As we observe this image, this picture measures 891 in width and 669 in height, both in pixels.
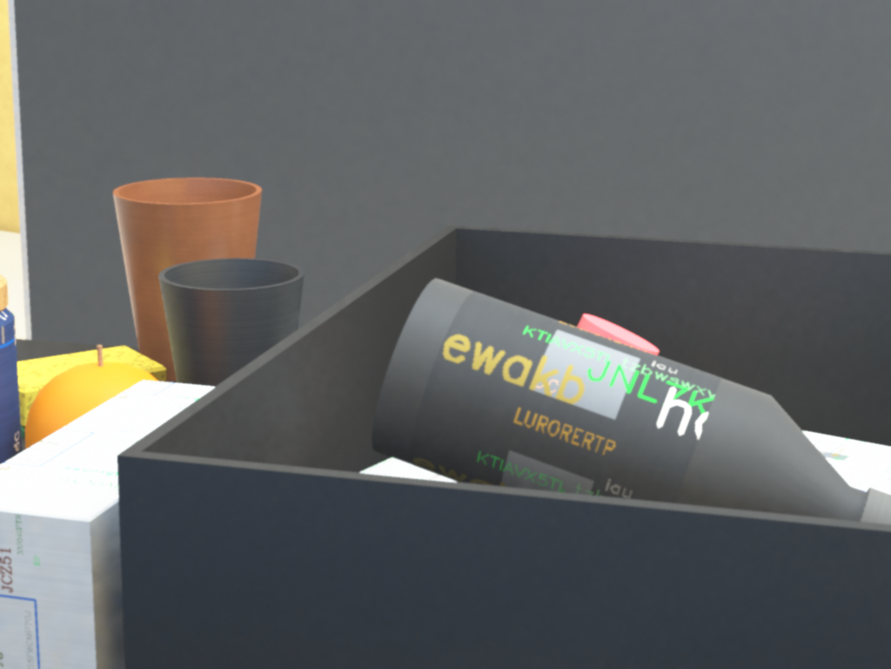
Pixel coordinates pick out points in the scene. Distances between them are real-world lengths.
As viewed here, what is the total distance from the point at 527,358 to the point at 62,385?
31.9 centimetres

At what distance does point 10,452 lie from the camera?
0.933 meters

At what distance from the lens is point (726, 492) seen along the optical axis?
64.8cm

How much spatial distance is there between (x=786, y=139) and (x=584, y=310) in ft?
1.531

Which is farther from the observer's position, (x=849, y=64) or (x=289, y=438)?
(x=849, y=64)

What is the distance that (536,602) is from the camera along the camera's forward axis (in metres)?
0.594

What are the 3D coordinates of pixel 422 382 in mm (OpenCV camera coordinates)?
(-8, 17, 666)

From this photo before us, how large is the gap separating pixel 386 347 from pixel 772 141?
1.947ft

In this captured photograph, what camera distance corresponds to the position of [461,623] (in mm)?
603

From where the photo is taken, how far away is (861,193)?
138.6 cm

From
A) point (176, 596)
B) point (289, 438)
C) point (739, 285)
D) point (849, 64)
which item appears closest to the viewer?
point (176, 596)

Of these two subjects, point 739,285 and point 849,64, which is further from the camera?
point 849,64

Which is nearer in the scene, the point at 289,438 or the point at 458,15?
the point at 289,438

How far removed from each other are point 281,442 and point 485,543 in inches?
7.15

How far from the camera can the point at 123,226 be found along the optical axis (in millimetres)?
1123

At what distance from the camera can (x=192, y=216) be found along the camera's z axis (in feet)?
3.615

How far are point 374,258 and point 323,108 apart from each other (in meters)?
0.124

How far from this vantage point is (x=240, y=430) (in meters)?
0.712

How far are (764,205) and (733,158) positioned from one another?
4.2cm

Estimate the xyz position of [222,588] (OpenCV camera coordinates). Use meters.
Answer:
(-0.073, 0.083, 0.624)

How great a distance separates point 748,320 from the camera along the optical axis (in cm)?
95.7

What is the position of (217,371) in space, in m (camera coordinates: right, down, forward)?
(-0.120, 0.020, 1.001)

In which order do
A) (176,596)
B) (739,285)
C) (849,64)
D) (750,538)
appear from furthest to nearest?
1. (849,64)
2. (739,285)
3. (176,596)
4. (750,538)
